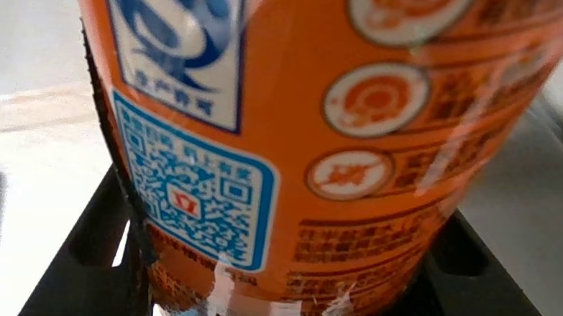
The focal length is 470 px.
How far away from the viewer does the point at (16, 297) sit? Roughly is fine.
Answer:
around 42 cm
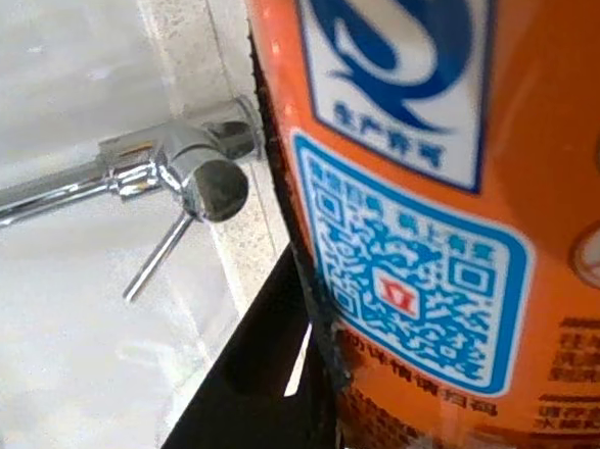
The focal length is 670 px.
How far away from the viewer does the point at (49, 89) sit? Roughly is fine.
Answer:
around 51 cm
